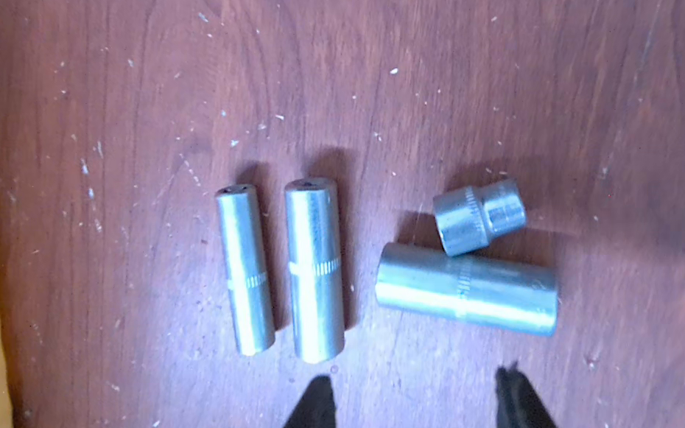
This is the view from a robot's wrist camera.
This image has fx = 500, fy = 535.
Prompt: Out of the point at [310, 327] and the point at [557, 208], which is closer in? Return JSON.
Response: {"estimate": "point at [557, 208]"}

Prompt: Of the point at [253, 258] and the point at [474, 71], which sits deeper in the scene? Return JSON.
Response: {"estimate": "point at [253, 258]"}

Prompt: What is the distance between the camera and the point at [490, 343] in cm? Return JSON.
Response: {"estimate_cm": 14.5}

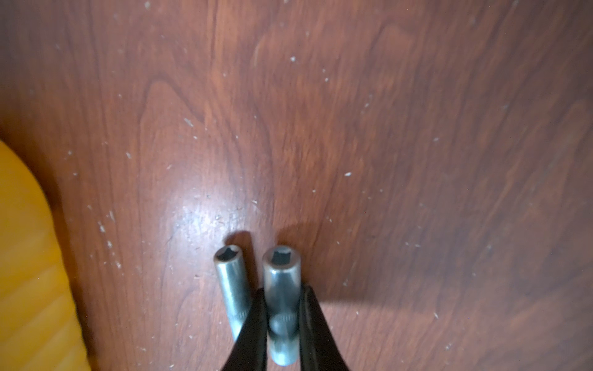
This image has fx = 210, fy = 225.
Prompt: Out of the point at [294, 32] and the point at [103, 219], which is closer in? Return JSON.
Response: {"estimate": "point at [294, 32]"}

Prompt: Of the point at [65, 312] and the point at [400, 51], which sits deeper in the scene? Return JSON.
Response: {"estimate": "point at [65, 312]"}

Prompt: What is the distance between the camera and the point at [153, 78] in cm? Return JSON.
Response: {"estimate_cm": 7.4}

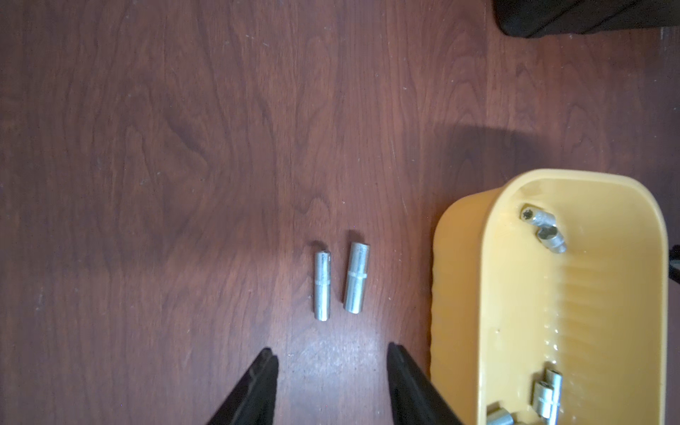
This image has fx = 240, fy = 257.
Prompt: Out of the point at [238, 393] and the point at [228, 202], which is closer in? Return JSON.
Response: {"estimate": "point at [238, 393]"}

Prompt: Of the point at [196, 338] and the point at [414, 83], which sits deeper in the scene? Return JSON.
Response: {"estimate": "point at [414, 83]"}

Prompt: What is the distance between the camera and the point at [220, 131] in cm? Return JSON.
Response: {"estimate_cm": 16.5}

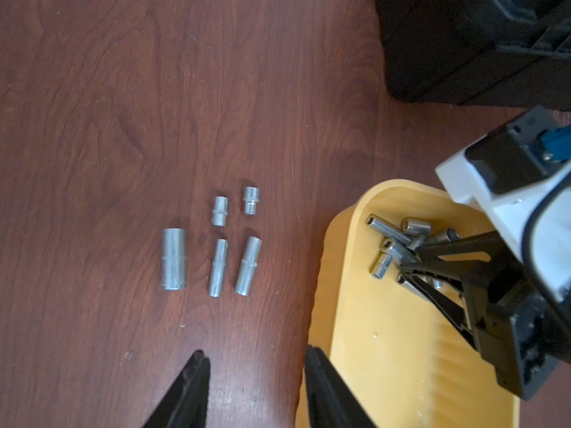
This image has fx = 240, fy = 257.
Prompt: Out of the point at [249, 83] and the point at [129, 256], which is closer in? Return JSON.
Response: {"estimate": "point at [129, 256]"}

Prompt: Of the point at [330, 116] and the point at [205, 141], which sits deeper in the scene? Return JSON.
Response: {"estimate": "point at [330, 116]"}

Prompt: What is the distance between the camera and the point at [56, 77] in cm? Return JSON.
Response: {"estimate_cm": 18.8}

